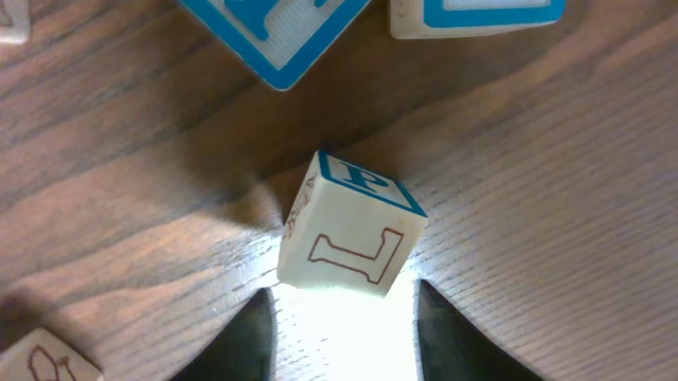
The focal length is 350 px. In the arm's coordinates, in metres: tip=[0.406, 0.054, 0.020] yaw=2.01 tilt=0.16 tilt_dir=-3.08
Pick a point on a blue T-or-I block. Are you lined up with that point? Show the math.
Blue T-or-I block: pixel (279, 32)
Going straight down, the gripper lands at: (330, 264)
Offset right in the picture: about -0.012 m
Offset up in the picture: about 0.071 m
Picture right, in the arm's axes = (cos(yaw), sin(yaw)) = (cos(2.01), sin(2.01)) = (-0.425, 0.905)
Picture up, in the arm's axes = (-sin(yaw), cos(yaw)) = (-0.905, -0.425)
Move = offset right * picture right + offset up * picture up = -0.012 * (-0.425, 0.905) + 0.071 * (-0.905, -0.425) = (-0.059, -0.041) m
Goal = tip + move = (0.406, 0.054) + (-0.059, -0.041) = (0.347, 0.013) m
Length of the move = sqrt((-0.059)^2 + (-0.041)^2) = 0.072 m
Lined up (within 0.02 m)? 0.072 >= 0.02, so no
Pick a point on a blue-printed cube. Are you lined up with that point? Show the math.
Blue-printed cube: pixel (356, 218)
Going straight down, the gripper lands at: (330, 264)
Offset right in the picture: about 0.006 m
Offset up in the picture: about 0.027 m
Picture right, in the arm's axes = (cos(yaw), sin(yaw)) = (cos(2.01), sin(2.01)) = (-0.425, 0.905)
Picture up, in the arm's axes = (-sin(yaw), cos(yaw)) = (-0.905, -0.425)
Move = offset right * picture right + offset up * picture up = 0.006 * (-0.425, 0.905) + 0.027 * (-0.905, -0.425) = (-0.027, -0.006) m
Goal = tip + move = (0.406, 0.054) + (-0.027, -0.006) = (0.379, 0.048) m
Length of the move = sqrt((-0.027)^2 + (-0.006)^2) = 0.028 m
Lined up (within 0.02 m)? 0.028 >= 0.02, so no
